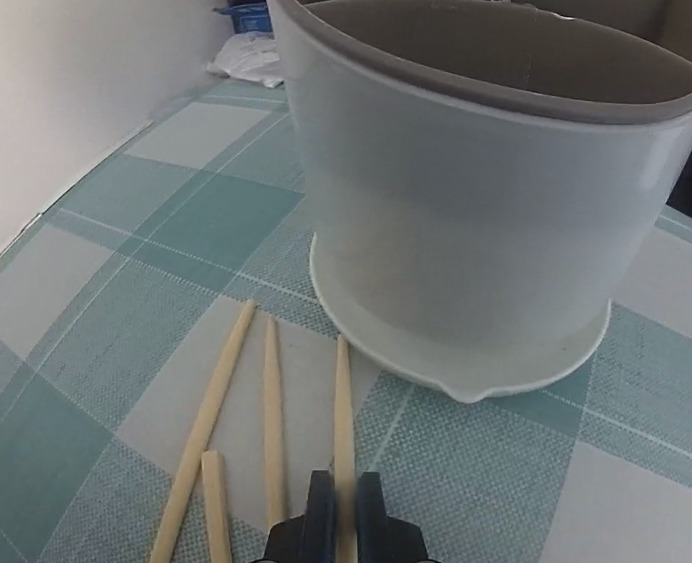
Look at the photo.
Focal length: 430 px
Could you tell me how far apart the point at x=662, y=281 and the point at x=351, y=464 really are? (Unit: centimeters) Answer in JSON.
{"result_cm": 16.6}
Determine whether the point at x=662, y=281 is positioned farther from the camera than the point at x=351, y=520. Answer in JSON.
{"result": true}
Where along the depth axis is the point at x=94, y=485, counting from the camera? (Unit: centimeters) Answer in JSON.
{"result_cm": 11.8}
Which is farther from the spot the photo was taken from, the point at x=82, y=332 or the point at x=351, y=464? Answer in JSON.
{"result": "point at x=82, y=332"}
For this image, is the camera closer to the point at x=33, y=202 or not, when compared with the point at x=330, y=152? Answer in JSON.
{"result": false}
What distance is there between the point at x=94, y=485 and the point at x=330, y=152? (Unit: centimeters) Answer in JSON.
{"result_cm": 12.8}
